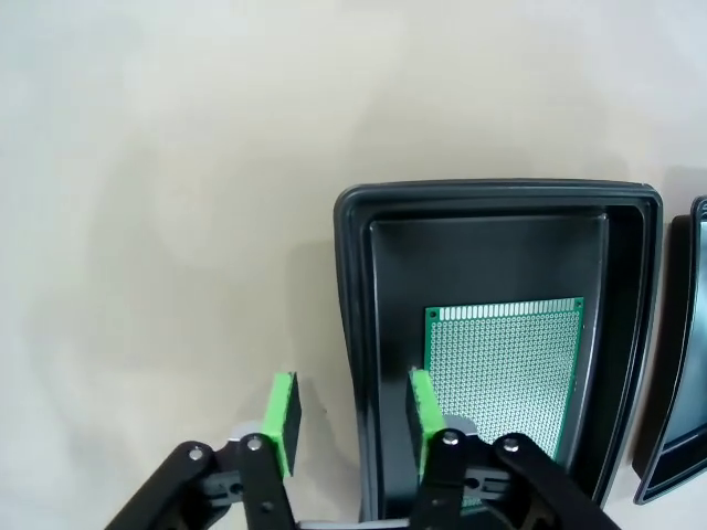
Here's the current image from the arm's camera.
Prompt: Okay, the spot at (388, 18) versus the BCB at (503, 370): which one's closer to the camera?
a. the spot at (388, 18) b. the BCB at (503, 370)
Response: a

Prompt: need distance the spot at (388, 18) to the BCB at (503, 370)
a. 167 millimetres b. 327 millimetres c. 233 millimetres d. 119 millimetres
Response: a

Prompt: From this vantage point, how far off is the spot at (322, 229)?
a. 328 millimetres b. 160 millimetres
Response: b

